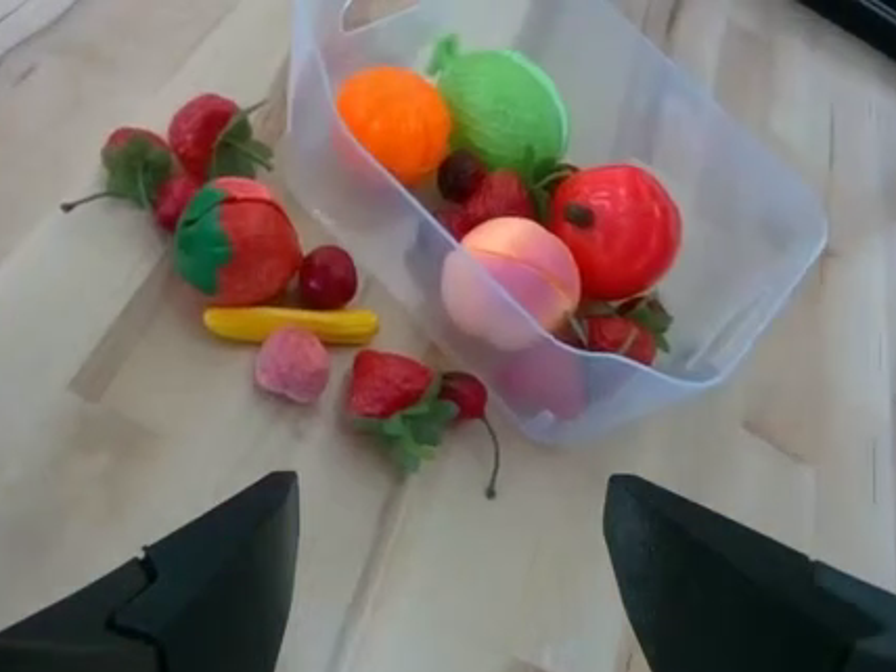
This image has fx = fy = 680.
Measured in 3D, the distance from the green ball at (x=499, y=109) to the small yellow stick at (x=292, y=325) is 0.14m.
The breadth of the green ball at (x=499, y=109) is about 0.06m.
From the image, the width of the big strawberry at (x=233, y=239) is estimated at 0.04m.
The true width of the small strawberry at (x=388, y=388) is 0.03m.
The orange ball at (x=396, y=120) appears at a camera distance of 0.28m.
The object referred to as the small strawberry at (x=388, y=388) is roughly 0.04m long.
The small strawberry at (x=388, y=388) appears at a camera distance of 0.24m.
